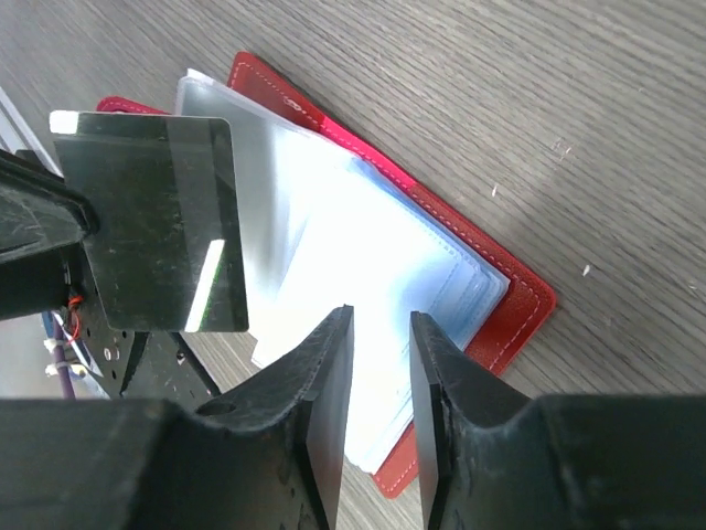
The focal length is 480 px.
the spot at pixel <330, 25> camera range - 0.171m.
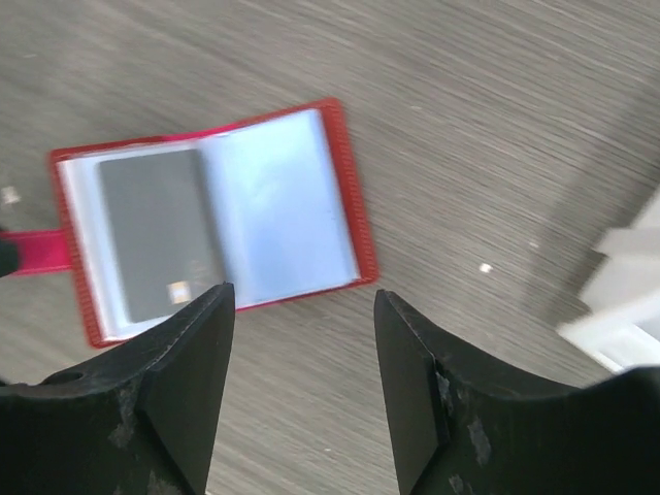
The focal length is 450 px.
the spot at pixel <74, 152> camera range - 0.219m.
